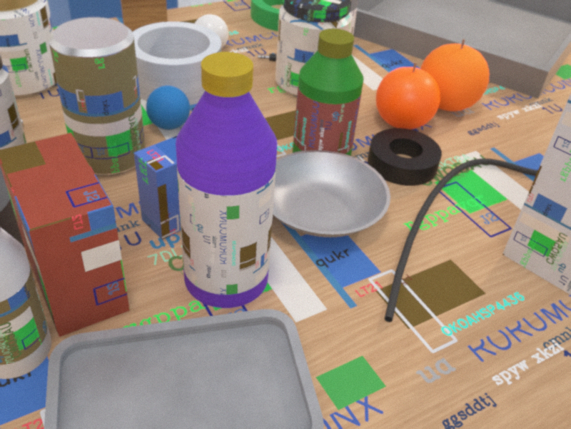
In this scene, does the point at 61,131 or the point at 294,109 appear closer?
the point at 61,131

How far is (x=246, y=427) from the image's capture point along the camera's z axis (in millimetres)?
372

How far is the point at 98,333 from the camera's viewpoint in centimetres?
40.7

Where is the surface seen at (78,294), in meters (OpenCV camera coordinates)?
(-0.136, 0.052, 0.400)

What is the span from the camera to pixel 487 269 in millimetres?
493

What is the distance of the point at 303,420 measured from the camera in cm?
37.9

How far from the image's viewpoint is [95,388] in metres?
0.385

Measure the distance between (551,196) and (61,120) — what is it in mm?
456

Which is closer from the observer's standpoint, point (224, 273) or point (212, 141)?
point (212, 141)

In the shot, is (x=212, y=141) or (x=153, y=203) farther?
(x=153, y=203)

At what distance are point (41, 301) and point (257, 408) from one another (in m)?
0.177

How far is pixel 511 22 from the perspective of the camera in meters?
0.859

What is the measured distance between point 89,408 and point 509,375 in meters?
0.276

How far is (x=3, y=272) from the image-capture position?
13.45 inches

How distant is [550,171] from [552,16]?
545 millimetres

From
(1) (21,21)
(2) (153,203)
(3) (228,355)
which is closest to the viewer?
(3) (228,355)

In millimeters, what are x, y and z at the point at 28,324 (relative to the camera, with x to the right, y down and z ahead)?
(-157, 67, 374)

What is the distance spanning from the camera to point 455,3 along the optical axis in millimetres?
897

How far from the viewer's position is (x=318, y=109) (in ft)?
1.756

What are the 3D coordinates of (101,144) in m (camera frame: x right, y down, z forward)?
(-0.157, -0.060, 0.522)

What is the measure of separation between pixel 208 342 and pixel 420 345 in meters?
0.148

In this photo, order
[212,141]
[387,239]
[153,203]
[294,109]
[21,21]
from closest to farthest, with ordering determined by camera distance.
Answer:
1. [212,141]
2. [153,203]
3. [387,239]
4. [21,21]
5. [294,109]

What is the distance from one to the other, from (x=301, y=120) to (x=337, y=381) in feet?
0.811
